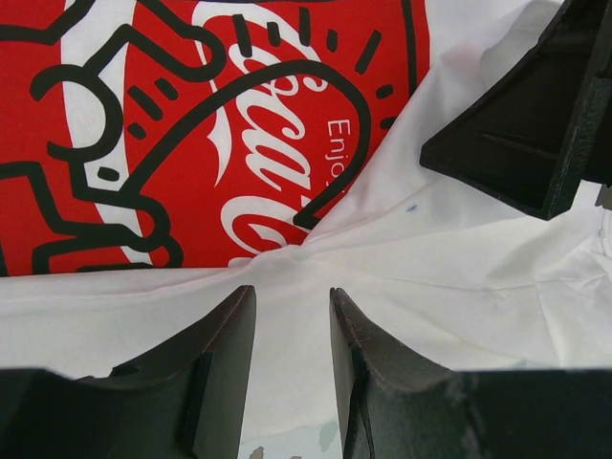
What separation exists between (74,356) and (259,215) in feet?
0.389

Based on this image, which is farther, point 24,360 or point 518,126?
point 24,360

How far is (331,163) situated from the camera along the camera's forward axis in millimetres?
214

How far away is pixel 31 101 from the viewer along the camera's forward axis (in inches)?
6.72

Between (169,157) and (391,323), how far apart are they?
16.3 cm

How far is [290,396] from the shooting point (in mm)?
223

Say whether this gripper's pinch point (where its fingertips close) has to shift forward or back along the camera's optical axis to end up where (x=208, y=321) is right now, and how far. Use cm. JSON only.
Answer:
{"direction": "back", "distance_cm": 4.6}

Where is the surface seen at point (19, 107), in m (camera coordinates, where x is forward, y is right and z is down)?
(0.170, -0.135, -0.058)

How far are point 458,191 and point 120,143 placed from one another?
0.194 meters

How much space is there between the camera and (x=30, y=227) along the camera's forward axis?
17.7 centimetres

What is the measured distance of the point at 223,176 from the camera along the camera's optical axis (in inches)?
7.80

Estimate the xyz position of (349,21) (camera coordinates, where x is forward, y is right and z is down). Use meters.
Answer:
(0.210, 0.021, -0.120)

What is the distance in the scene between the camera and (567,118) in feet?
0.468

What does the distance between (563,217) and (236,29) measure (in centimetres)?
25.0

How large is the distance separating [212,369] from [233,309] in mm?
34

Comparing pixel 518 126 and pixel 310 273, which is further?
pixel 310 273

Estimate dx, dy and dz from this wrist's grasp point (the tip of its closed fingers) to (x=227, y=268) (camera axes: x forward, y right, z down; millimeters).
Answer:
(57, -39, -5)

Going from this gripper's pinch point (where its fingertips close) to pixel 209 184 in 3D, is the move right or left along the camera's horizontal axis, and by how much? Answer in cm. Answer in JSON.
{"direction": "left", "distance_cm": 4.6}

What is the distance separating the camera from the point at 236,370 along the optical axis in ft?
0.347

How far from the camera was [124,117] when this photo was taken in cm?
18.2

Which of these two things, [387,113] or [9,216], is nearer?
[9,216]

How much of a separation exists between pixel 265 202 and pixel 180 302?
0.070 m

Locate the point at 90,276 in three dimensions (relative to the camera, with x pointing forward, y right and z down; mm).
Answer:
(185, -111, 22)

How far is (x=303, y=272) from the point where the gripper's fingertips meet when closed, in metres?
0.067

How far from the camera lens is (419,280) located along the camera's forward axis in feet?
0.785
